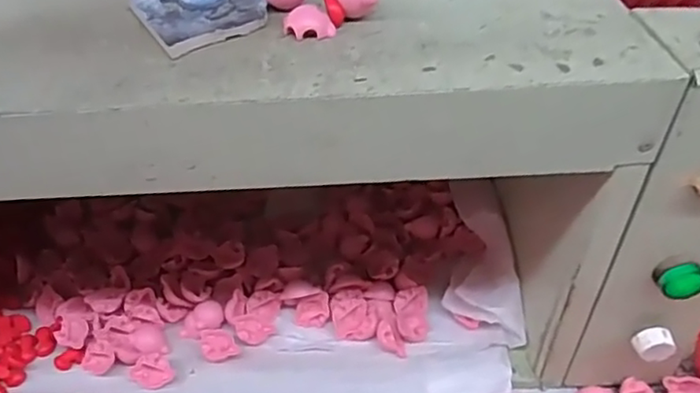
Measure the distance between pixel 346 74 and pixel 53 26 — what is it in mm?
202

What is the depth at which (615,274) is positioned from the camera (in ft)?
1.449

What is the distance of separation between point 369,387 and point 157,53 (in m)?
0.316

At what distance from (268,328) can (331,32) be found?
27.7 centimetres

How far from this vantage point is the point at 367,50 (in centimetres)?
36.6

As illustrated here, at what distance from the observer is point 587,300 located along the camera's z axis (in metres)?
0.458

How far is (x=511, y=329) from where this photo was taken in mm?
528

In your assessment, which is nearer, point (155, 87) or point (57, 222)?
point (155, 87)

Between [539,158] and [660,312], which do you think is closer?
[539,158]

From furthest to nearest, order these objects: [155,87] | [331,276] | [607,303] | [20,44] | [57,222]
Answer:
[57,222], [331,276], [607,303], [20,44], [155,87]

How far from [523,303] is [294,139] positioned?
29.2 centimetres

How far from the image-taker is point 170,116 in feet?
1.086

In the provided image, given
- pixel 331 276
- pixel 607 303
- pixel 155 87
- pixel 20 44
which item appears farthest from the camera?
pixel 331 276

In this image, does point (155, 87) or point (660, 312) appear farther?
point (660, 312)

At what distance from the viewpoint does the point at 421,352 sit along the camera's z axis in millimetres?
528

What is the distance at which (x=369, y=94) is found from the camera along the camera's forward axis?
1.098ft

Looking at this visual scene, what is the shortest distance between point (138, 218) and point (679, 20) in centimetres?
48.2

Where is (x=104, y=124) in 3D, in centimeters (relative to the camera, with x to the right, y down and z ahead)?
(-13.7, -4.0, 32.6)

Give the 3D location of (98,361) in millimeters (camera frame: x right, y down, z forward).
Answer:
(-220, 144, 503)

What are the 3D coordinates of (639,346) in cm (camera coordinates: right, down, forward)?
(20.6, 11.0, 47.0)

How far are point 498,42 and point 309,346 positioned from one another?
0.977 feet

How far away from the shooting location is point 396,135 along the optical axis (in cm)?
35.1

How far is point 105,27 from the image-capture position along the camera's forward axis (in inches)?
15.20
